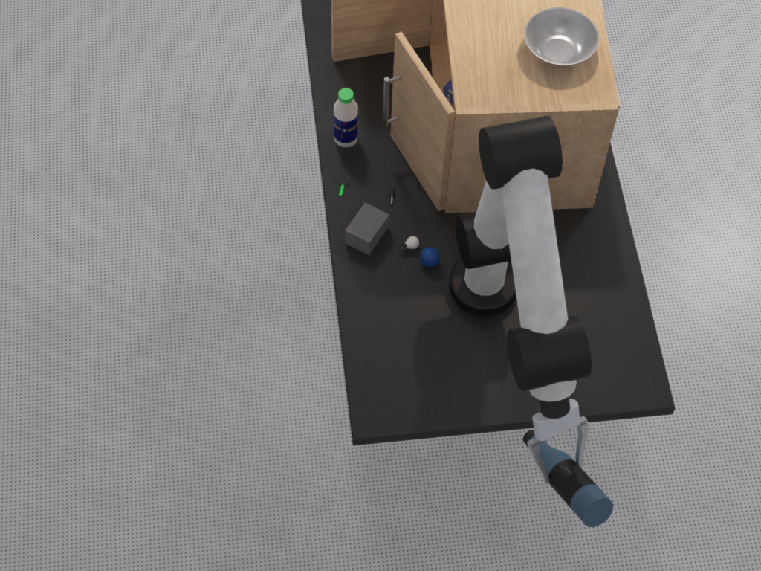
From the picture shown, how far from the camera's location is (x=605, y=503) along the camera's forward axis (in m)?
2.439

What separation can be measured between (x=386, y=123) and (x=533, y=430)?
72.8cm

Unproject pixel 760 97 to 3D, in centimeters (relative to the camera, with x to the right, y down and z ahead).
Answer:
(104.8, -51.7, 399.0)

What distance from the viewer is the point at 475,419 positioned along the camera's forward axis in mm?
2723

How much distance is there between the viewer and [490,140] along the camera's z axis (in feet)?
7.646

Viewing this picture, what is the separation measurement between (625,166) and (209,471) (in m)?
1.379

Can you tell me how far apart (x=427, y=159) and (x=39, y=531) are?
4.142ft

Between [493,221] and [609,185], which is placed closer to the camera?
[493,221]

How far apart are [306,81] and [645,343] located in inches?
60.23

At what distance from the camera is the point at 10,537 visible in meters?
3.294

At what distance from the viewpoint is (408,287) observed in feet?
9.409

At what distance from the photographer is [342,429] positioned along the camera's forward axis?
3450 mm

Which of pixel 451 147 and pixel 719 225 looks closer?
pixel 451 147

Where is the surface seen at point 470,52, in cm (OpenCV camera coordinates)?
(17.2, -44.3, 275.4)

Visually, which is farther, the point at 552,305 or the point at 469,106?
the point at 469,106

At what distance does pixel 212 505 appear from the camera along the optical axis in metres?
3.345

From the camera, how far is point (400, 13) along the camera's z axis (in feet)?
10.065
